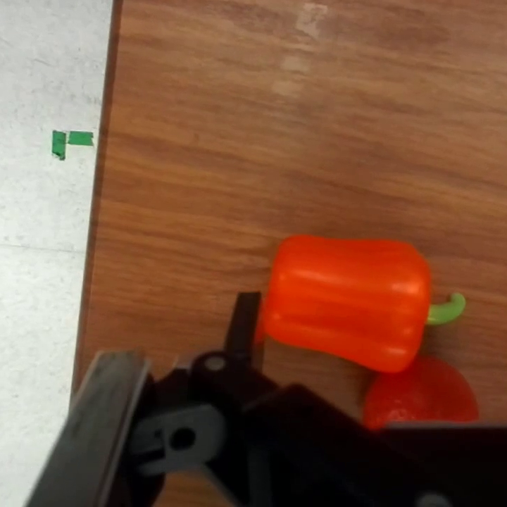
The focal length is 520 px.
Is the pepper at (348, 308) closer to the image's right edge than to its left edge?
Answer: yes
If the curved green stem at (445, 312) got shoved toward the pepper at (348, 308), would it move to the right from the camera's view?
Answer: no
After the wrist spins the camera 360 degrees about its viewing axis, where does the curved green stem at (445, 312) appear, right or left?
Answer: right
